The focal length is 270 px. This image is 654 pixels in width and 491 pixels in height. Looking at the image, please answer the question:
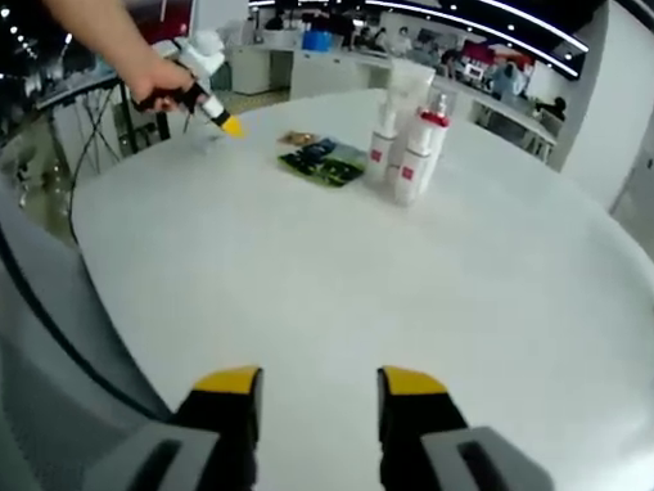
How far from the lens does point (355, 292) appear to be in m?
0.24

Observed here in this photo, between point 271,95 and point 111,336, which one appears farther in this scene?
point 271,95

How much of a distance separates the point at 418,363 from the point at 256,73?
12.507 ft

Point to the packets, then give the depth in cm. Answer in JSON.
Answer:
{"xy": [324, 161], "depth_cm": 41.3}

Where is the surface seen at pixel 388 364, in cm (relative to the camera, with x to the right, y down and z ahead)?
(5.0, 9.5, 19.7)

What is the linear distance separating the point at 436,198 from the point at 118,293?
43.1cm

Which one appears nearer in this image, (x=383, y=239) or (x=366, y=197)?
(x=383, y=239)

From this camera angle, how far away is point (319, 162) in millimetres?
408

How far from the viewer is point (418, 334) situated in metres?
0.22

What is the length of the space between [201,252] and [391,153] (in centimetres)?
26.1

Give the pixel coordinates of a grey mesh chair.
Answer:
(16, 372)

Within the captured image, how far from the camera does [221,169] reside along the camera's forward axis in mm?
371

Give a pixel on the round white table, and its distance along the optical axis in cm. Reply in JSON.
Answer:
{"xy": [402, 296], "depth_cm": 24.8}

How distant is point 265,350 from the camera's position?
0.19 metres

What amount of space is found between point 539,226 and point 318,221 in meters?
0.42

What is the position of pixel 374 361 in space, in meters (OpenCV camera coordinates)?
(0.038, 0.092, 0.197)

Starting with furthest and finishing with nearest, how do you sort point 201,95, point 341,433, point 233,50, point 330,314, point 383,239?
point 233,50 → point 201,95 → point 383,239 → point 330,314 → point 341,433

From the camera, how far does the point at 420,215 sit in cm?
34.7

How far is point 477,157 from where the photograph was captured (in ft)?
1.88

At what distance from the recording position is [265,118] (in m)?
0.55
